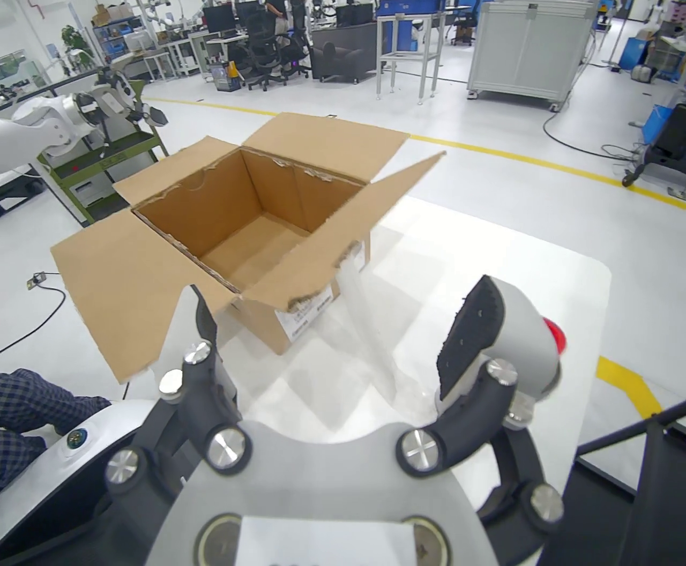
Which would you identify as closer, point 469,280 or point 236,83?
point 469,280

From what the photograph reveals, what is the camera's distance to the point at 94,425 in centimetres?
55.4

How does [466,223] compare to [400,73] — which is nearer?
[466,223]

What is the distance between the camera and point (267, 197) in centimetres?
56.0

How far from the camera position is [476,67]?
2.60m

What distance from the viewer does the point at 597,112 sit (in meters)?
2.35

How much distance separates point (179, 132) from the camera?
9.470 ft

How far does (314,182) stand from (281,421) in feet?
1.17

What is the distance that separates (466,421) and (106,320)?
31.3cm

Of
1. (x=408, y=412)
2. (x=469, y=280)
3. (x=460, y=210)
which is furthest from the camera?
(x=460, y=210)

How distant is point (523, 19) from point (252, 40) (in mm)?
3288

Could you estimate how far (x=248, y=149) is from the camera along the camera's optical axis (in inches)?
19.33

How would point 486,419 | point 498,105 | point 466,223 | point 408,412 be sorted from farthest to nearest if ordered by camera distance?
point 498,105, point 466,223, point 408,412, point 486,419

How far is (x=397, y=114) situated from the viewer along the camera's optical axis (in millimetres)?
2728

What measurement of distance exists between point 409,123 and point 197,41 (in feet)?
12.09

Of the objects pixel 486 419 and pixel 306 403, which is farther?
pixel 306 403

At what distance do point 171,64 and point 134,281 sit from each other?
622.1 centimetres

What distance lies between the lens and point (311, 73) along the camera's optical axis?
425.2cm

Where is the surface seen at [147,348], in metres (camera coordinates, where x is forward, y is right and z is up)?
(0.218, -0.164, -0.067)

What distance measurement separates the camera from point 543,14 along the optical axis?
1.99 metres

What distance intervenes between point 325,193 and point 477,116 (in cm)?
292.5

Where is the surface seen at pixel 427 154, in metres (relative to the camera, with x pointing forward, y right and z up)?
(2.078, 0.770, 0.978)

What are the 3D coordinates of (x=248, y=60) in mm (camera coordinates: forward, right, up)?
(3703, -1294, 3206)
